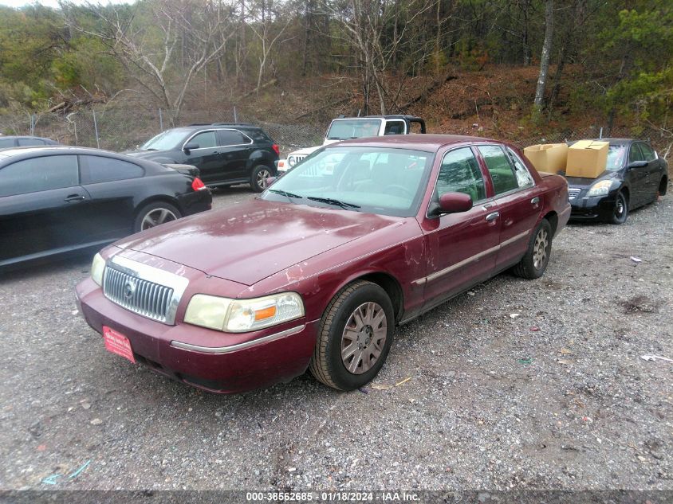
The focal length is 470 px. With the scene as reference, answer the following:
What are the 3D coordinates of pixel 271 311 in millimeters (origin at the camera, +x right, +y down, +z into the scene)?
(-356, 328, 2573)

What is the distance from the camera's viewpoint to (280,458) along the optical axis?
102 inches

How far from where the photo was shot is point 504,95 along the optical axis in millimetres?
23227

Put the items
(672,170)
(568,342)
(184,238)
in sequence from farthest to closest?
(672,170)
(568,342)
(184,238)

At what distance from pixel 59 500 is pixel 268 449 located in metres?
1.04

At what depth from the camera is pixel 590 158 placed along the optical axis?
8.20 meters

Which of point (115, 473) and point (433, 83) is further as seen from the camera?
point (433, 83)

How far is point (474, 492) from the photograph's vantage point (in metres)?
2.36

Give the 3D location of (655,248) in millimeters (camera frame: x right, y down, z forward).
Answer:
(4599, -57, 6754)

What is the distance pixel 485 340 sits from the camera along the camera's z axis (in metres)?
3.96

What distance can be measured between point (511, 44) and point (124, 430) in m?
29.5

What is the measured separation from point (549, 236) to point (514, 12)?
25423 mm

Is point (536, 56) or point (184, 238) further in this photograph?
point (536, 56)

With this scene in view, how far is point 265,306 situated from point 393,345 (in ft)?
5.30

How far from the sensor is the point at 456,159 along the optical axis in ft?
13.4

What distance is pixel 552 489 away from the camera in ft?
7.80

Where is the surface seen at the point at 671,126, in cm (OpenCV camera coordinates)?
(1098, -412, 1535)

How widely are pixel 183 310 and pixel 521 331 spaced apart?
2.94 m

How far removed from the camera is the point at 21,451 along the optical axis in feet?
8.63

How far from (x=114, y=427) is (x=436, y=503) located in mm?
1913

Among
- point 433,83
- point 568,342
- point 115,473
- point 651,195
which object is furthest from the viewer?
point 433,83

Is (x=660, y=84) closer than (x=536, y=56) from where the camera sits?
Yes

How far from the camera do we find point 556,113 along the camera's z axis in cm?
2029
